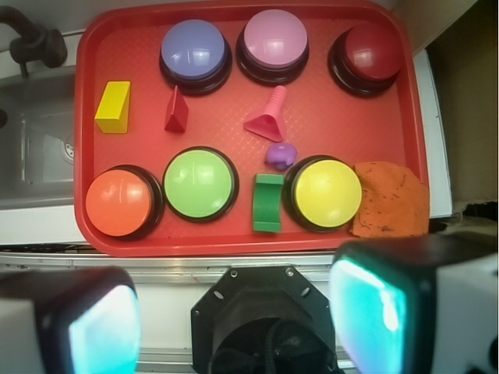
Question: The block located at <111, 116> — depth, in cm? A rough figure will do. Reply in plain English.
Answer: That's 29 centimeters.

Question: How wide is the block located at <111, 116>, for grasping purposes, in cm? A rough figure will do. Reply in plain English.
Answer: Something like 3 centimeters.

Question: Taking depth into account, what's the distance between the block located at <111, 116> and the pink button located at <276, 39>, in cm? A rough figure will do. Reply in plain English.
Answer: Straight line: 20 centimeters.

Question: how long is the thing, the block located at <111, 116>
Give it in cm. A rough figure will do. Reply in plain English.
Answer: 6 centimeters, roughly.

